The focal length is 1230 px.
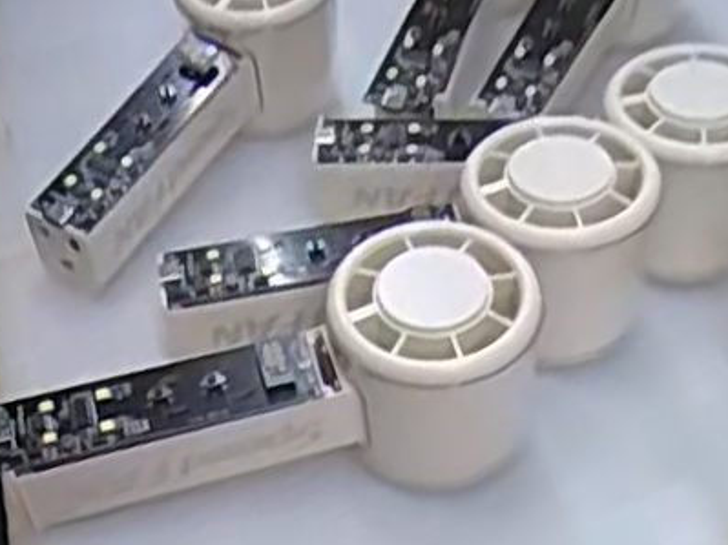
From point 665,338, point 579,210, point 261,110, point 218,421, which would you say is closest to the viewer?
point 218,421

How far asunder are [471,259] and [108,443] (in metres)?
0.112

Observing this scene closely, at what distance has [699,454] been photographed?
0.383 meters

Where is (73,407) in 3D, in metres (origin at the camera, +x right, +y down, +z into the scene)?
(-0.080, 0.037, 0.333)

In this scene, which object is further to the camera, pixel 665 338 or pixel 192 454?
pixel 665 338

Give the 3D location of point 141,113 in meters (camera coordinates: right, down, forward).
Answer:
(-0.077, -0.055, 0.423)

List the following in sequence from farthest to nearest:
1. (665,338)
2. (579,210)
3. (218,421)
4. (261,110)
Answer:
(261,110) > (665,338) > (579,210) > (218,421)

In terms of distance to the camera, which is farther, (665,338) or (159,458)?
(665,338)

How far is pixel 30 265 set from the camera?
417 millimetres

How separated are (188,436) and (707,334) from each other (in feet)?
0.586

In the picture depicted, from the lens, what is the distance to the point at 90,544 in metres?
0.348

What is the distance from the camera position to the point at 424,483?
0.359 m

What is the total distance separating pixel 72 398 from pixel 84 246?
0.079 meters

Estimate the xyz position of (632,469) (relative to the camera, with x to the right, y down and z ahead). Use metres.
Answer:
(0.081, 0.060, 0.375)

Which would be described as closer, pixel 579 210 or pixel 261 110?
pixel 579 210

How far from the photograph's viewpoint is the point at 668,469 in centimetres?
37.8

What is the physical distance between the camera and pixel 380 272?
0.346 meters

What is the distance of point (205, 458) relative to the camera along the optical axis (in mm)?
340

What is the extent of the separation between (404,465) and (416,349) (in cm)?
4.8

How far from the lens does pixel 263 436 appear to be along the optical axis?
1.118 ft

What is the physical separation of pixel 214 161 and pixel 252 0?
0.193 ft

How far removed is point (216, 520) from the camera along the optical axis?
35.4cm

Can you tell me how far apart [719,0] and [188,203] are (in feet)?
0.832
